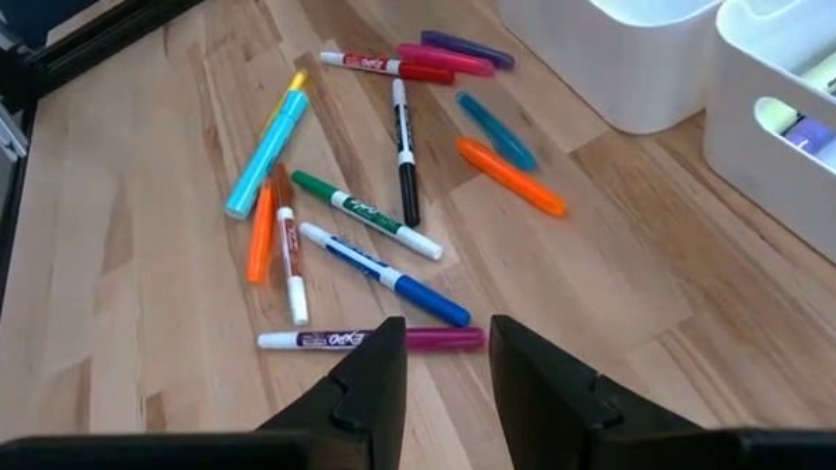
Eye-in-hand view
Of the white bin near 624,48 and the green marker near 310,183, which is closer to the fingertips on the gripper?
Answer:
the white bin
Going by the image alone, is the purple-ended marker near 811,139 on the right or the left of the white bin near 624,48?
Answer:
right
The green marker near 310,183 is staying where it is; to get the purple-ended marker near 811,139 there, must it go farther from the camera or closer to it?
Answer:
farther
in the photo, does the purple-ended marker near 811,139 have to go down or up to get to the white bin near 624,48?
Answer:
up
